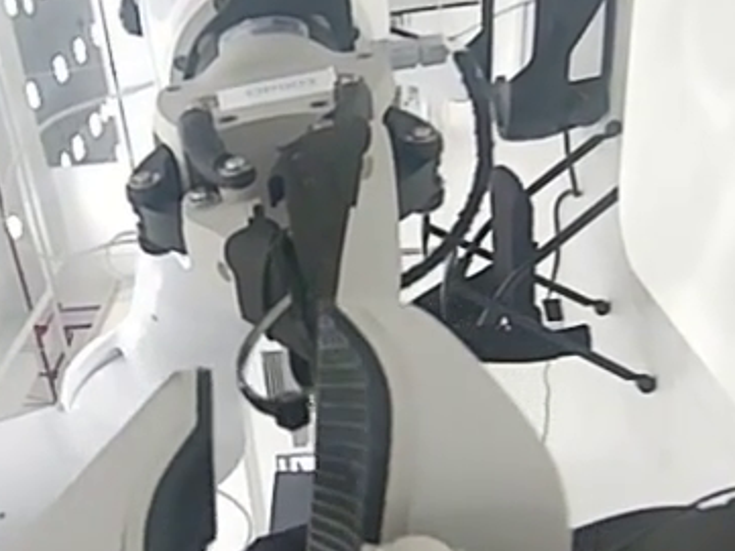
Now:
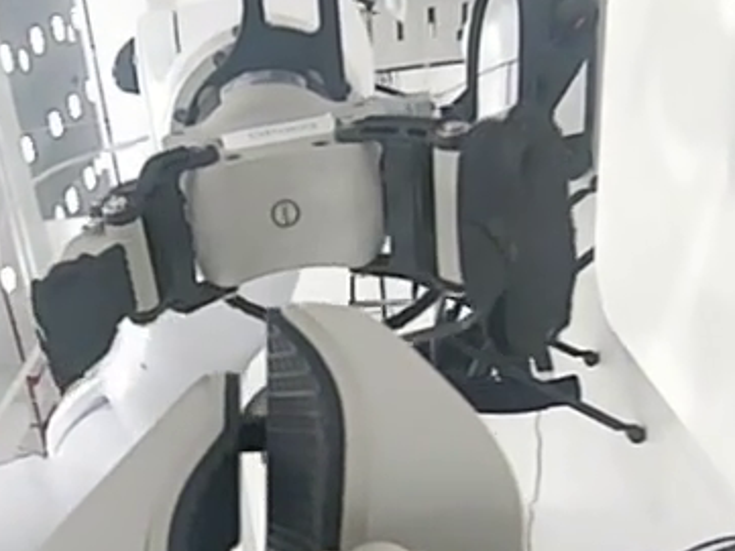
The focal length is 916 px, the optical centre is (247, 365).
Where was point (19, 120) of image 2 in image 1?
[23, 65]
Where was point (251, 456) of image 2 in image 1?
moved
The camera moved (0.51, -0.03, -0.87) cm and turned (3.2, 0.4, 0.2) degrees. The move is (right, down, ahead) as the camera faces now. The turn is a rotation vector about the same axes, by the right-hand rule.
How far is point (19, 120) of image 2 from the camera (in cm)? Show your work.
Match in image 1: (23, 65)
Lens distortion: small
With the camera's turn undone = (23, 65) rotated by (-3.2, -0.4, -0.2) degrees = (19, 121)
Disparity in y = 121 - 120 = 1 px, too small to triangulate
Depth ≈ 727.7 cm
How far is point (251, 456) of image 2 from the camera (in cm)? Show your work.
Match in image 1: it moved, so can't triangulate
Depth ≈ 13.9 cm
